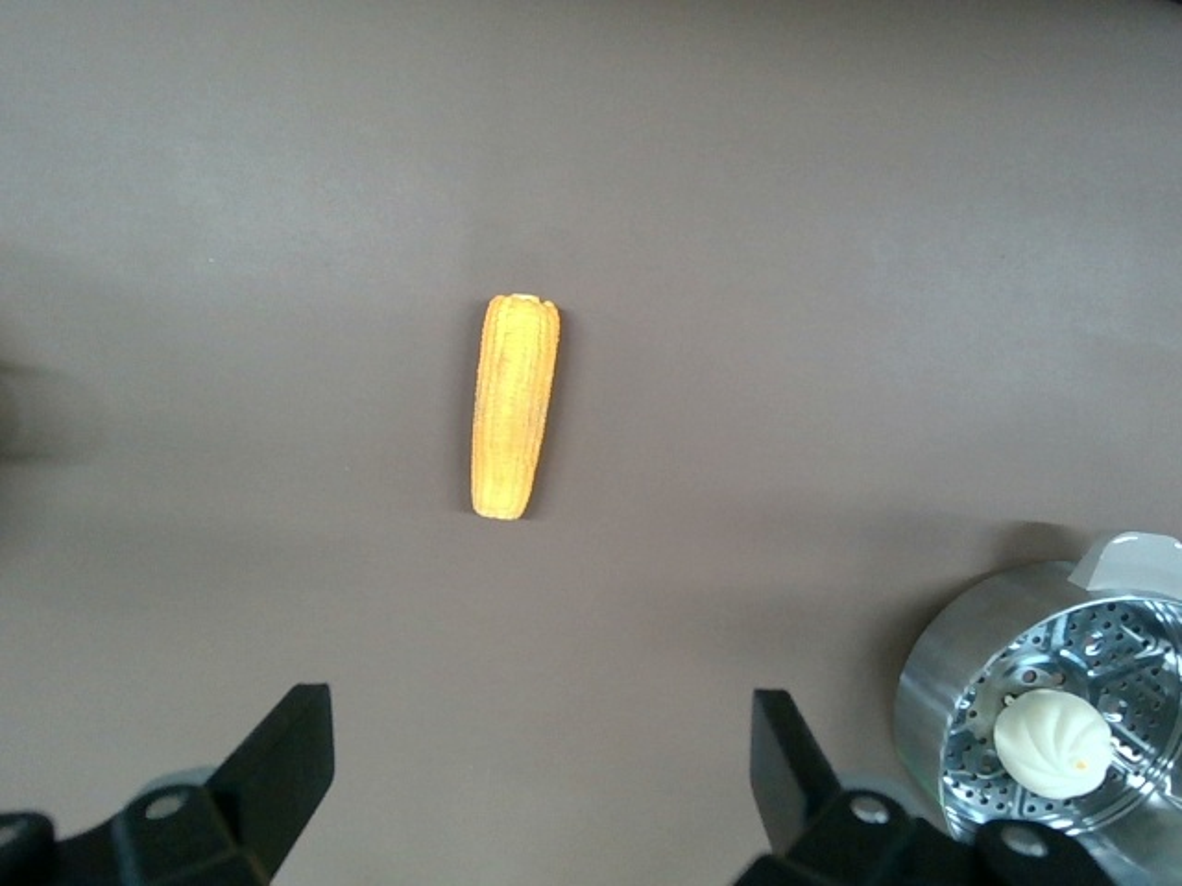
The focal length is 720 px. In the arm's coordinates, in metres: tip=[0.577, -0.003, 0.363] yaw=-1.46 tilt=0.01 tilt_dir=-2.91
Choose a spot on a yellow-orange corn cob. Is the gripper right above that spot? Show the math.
Yellow-orange corn cob: at (519, 342)
Spot straight below the gripper: (575, 464)
Error right in the picture ≈ -0.034 m
Error up in the picture ≈ 0.087 m
Picture right, in the arm's axes = (cos(yaw), sin(yaw)) = (cos(-1.46), sin(-1.46)) = (0.111, -0.994)
Picture up, in the arm's axes = (-sin(yaw), cos(yaw)) = (0.994, 0.111)
Move = error right * picture right + error up * picture up = -0.034 * (0.111, -0.994) + 0.087 * (0.994, 0.111) = (0.083, 0.043) m
Target = tip + move = (0.577, -0.003) + (0.083, 0.043) = (0.660, 0.040) m
Length of the move = sqrt(0.083^2 + 0.043^2) = 0.093 m
Lined up (within 0.02 m)? 0.093 >= 0.02, so no
